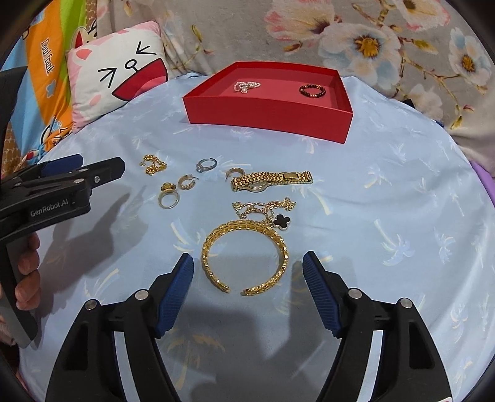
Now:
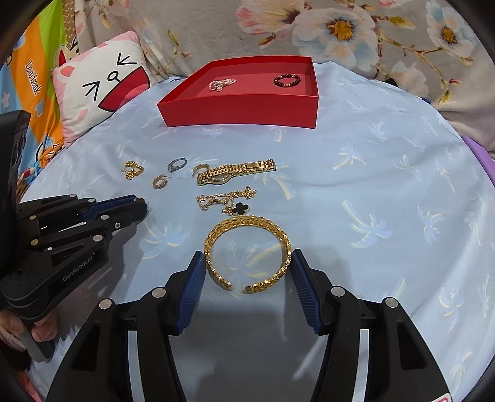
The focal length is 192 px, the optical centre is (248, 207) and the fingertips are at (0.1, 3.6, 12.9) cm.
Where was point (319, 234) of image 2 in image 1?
[355, 251]
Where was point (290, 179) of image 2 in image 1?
[326, 194]
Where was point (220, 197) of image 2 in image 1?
[259, 206]
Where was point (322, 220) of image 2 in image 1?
[356, 237]
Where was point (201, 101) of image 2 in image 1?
[226, 101]
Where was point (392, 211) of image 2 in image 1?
[414, 232]
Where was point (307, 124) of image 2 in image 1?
[337, 138]
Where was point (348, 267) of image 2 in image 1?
[380, 283]
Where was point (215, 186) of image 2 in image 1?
[252, 193]
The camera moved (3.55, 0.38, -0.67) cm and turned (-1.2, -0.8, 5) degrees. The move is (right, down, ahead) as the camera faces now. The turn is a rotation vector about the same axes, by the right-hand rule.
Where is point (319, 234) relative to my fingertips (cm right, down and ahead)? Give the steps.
Same point in image 1: (355, 251)
Lens distortion: too large to triangulate
Depth by eye ≈ 13.7 cm
Right of the camera ≈ 5.3 cm
Down from the camera ≈ 2.0 cm
From the fingertips = (right, down, depth) - fingertips = (5.3, 2.0, 13.7) - (0.1, 3.6, 12.9) = (5.2, -1.6, 0.8) cm
Between the fingers? no
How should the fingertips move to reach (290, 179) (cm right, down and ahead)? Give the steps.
Same point in image 1: (326, 194)
Lens distortion: too large to triangulate
Depth by eye ≈ 17.6 cm
Right of the camera = (x - centre x) * depth / focal length = (290 - 248) * 17.6 / 192 = 3.9 cm
Down from the camera = (y - centre y) * depth / focal length = (179 - 207) * 17.6 / 192 = -2.6 cm
From the fingertips = (right, down, depth) - fingertips = (3.9, -2.6, 17.6) - (0.1, 3.6, 12.9) = (3.8, -6.2, 4.7) cm
Between the fingers? no
